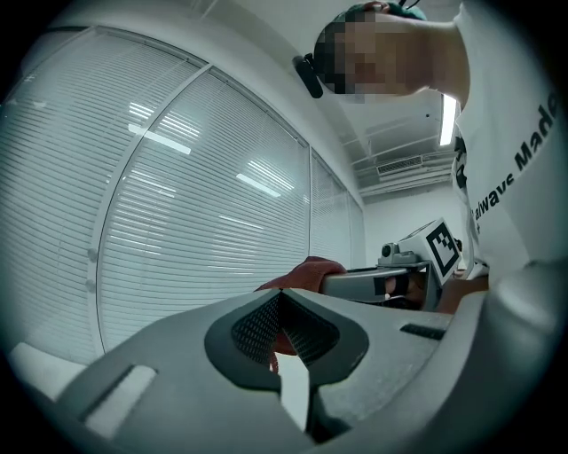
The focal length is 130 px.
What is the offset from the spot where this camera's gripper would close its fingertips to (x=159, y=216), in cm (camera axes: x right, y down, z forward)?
(-39.5, -8.0, 21.8)

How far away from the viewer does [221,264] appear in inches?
18.26

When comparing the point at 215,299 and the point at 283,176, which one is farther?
the point at 283,176

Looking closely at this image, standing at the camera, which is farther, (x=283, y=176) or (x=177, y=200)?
(x=283, y=176)

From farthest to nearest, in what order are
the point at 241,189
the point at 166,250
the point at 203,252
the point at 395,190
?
the point at 395,190 > the point at 241,189 > the point at 203,252 > the point at 166,250

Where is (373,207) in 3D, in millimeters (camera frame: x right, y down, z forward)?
(1715, -349, 2278)

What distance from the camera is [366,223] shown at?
2.255 m

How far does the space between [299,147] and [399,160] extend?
1.761 metres

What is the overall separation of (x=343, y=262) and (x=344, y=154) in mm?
1630

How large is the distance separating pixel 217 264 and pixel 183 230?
0.171m

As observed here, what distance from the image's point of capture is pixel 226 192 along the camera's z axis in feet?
1.675

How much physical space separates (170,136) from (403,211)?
2998 mm

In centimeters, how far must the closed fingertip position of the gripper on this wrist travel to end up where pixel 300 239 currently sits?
69.7

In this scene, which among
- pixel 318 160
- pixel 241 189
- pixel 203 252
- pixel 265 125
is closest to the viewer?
pixel 203 252

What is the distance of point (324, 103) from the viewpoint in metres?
1.356

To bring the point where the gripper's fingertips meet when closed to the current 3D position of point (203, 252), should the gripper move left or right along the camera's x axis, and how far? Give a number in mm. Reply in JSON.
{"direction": "left", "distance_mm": 288}

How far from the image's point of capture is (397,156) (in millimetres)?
1792

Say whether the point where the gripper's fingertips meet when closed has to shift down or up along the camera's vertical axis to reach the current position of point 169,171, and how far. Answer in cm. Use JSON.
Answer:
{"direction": "up", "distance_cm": 23.5}

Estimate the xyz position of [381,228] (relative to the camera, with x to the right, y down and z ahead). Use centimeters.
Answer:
(173.6, 5.6, 207.9)

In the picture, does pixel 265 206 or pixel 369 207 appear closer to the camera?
pixel 265 206

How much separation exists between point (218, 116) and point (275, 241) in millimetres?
677

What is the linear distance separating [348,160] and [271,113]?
5.494ft

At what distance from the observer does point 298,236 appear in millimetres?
794

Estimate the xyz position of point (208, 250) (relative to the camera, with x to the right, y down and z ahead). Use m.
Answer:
(-0.269, 0.091, 0.436)

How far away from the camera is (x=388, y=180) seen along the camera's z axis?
1871mm

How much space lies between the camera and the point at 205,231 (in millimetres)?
437

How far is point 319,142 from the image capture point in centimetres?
120.6
